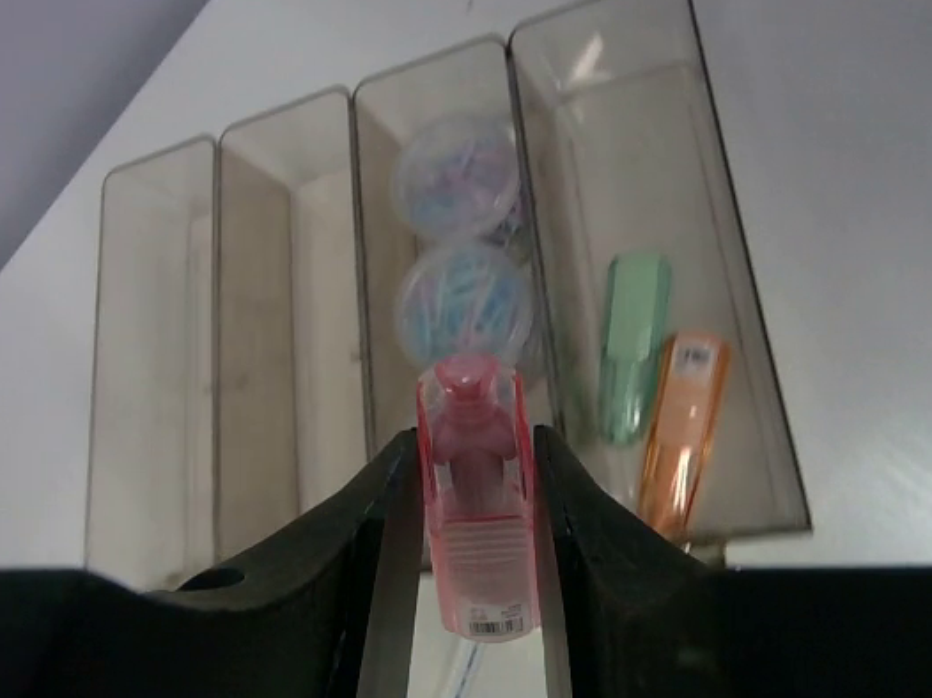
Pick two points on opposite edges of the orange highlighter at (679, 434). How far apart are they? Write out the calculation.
Real size ≈ 2.4 cm
Endpoints: (651, 428), (710, 441)
Apparent size = √((710 - 651)² + (441 - 428)²) = 60 px
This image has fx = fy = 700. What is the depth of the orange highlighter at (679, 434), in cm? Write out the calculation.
Distance = focal length × real size / apparent size = 700 × 2.4 / 60 = 28.0 cm
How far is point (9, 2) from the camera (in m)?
0.417
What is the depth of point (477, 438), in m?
0.132
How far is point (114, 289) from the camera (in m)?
0.365
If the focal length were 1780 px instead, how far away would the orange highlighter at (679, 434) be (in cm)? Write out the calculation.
Distance = focal length × real size / apparent size = 1780 × 2.4 / 60 = 71.2 cm
